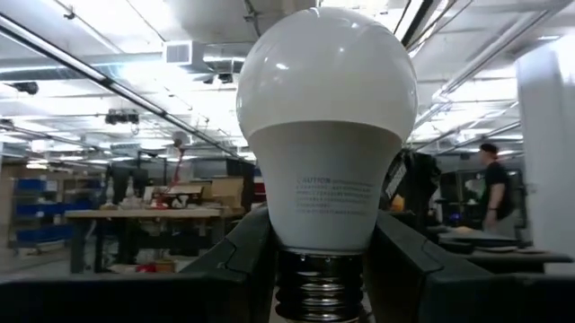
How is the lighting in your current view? Bright overhead lights, with a darker foreground
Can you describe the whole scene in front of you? A white light bulb with a metal screw base stands upright between dark gripper fingers, close to the camera. Behind it is a large indoor workspace with a cluttered workbench and blue bins on the left, and a person in a dark shirt and cap on the right. Ducts, pipes and bright lights run across the ceiling.
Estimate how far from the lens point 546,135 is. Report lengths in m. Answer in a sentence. The camera is separated from point 546,135 by 3.15 meters.
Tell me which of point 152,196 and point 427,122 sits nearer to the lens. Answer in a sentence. Checking point 152,196 against point 427,122, the one with less depth is point 152,196.
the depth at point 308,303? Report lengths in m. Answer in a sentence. In this image, the depth of point 308,303 is roughly 0.08 meters.
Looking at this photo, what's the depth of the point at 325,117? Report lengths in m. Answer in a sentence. The distance between the lens and the point at 325,117 is 0.08 meters.
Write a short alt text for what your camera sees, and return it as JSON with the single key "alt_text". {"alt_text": "A white light bulb held upright between dark gripper fingers, with a cluttered workshop in the background."}
